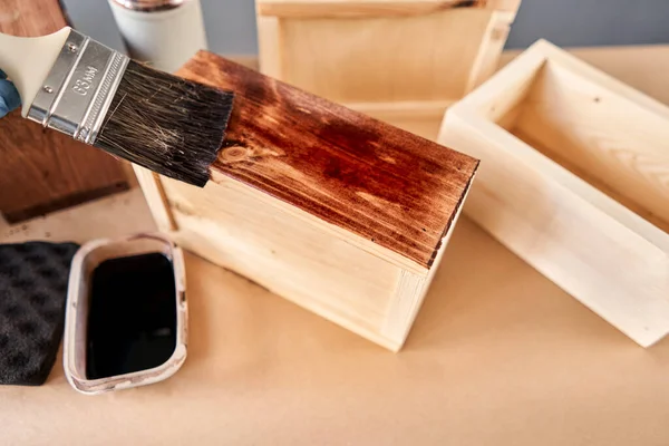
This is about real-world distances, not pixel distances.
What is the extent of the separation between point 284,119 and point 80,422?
0.33m

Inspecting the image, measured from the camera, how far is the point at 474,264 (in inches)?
25.1

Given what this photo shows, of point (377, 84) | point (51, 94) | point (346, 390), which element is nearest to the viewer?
point (51, 94)

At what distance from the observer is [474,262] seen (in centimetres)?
64

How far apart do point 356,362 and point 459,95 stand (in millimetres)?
359

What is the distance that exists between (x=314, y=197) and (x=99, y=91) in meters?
0.19

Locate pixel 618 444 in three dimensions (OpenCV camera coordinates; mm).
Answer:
(261, 204, 530)

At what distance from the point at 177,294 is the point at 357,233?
218 mm

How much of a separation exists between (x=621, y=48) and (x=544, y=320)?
44 centimetres

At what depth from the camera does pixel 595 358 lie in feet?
1.91

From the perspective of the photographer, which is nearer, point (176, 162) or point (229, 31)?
point (176, 162)

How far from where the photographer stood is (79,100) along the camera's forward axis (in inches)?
17.8

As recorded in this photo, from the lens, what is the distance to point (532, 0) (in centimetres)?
79

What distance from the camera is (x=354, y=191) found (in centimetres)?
46

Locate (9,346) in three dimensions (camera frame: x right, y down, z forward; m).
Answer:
(-0.31, 0.12, 0.54)

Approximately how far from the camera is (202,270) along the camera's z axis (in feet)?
2.06

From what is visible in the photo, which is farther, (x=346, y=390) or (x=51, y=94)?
(x=346, y=390)

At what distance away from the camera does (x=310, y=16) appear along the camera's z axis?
0.59m

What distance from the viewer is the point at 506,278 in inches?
24.8

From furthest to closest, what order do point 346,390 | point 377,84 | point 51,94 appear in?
point 377,84 → point 346,390 → point 51,94

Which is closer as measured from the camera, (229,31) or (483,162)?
(483,162)

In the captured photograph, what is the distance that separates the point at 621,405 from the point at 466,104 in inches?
12.9

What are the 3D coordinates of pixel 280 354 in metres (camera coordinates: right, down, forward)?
(-0.05, 0.13, 0.57)
